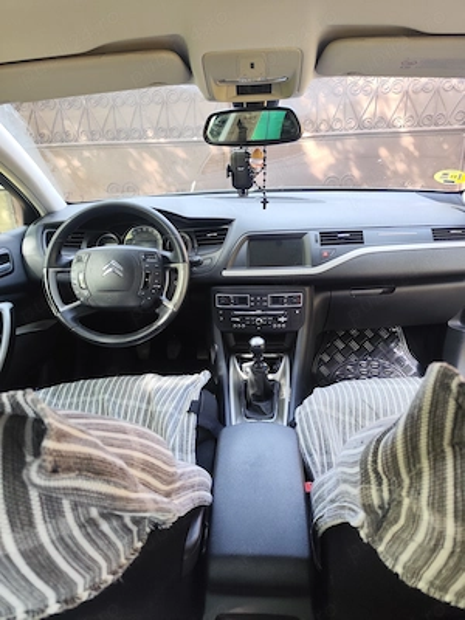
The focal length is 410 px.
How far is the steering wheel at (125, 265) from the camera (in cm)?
109.5
